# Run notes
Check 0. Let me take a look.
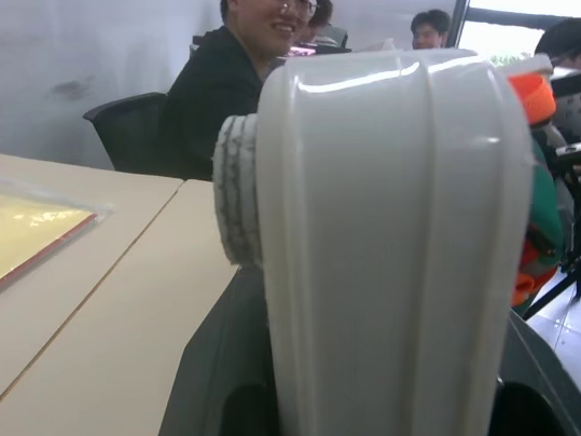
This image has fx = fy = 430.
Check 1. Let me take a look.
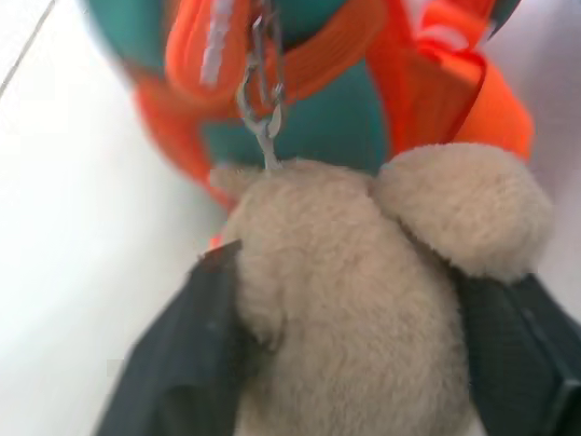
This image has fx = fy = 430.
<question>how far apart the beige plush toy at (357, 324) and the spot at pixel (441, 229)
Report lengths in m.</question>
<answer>0.022</answer>
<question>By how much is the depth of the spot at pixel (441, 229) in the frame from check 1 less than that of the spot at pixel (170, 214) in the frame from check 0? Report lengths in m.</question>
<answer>0.497</answer>
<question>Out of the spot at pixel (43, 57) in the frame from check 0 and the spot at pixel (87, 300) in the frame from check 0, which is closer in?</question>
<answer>spot at pixel (87, 300) in the frame from check 0</answer>
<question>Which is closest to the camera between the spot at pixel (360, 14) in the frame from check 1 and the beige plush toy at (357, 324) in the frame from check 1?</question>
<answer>beige plush toy at (357, 324) in the frame from check 1</answer>
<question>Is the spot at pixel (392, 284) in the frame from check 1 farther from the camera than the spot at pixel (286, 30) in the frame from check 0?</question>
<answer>no</answer>
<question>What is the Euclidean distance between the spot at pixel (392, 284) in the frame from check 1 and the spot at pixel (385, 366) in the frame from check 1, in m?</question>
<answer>0.014</answer>
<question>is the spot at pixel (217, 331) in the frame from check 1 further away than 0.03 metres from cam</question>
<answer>yes</answer>
